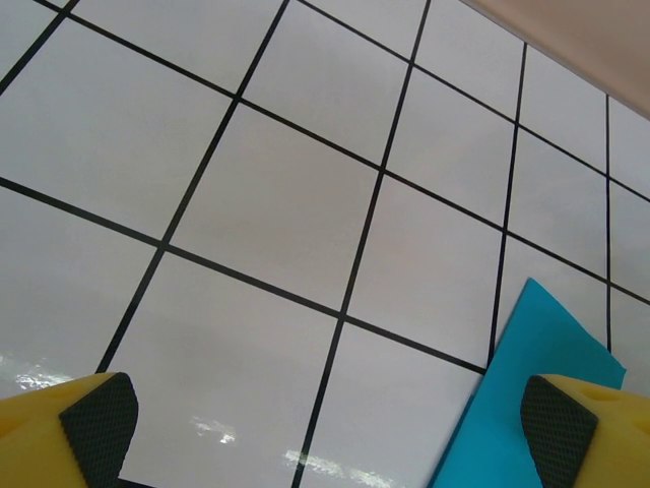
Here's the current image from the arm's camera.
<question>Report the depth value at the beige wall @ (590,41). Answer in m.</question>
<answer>0.372</answer>
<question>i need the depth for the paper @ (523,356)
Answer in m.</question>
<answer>0.253</answer>
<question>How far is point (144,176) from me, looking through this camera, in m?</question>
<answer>0.204</answer>
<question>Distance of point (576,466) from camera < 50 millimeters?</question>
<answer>no</answer>
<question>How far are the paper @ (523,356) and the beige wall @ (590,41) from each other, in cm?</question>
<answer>31.3</answer>
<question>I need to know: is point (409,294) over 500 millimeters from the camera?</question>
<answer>no</answer>
